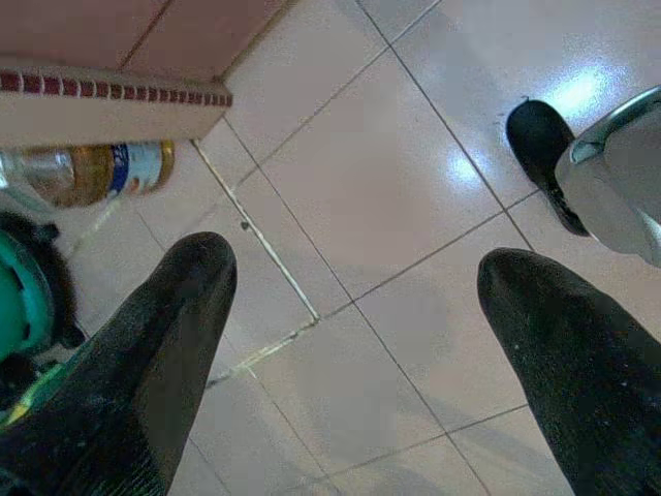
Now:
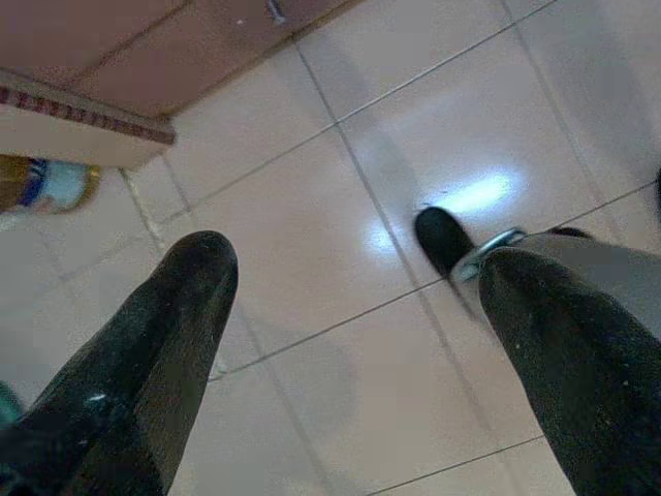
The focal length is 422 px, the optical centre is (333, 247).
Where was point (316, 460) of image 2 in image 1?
[421, 393]
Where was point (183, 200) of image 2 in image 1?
[251, 160]
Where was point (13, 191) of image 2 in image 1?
[104, 179]
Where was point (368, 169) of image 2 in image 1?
[433, 89]
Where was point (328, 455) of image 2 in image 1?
[432, 387]
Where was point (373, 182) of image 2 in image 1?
[440, 102]
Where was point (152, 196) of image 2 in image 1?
[223, 161]
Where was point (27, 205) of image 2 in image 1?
[119, 189]
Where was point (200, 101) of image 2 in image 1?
[250, 55]
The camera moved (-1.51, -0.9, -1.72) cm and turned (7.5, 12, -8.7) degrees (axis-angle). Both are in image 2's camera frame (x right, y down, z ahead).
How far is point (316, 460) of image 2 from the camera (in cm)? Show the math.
Same point in image 1: (421, 393)
Lens distortion: small
Without the rotation = (421, 393) rotated by (-7.5, -12, 8.7) degrees = (306, 461)
Shift in x = 306 − 316 = -10 px
Pixels from centre = 306 − 333 = -27 px
Depth = (focal length × move right − pixels from centre × move ahead) ÷ shift = (422 × (-1.51) − (-27) × (-1.72)) ÷ (-10) = (-637.22 − 46.44) ÷ (-10) = -683.66 ÷ (-10) = 68.4 cm
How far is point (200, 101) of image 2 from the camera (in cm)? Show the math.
Same point in image 1: (250, 55)
Lens distortion: small
Without the rotation = (250, 55) rotated by (-7.5, -12, 8.7) degrees = (187, 93)
Shift in x = 187 − 200 = -13 px
Pixels from centre = 187 − 333 = -146 px
Depth = (focal length × move right − pixels from centre × move ahead) ÷ shift = (422 × (-1.51) − (-146) × (-1.72)) ÷ (-13) = (-637.22 − 251.12) ÷ (-13) = -888.34 ÷ (-13) = 68.3 cm
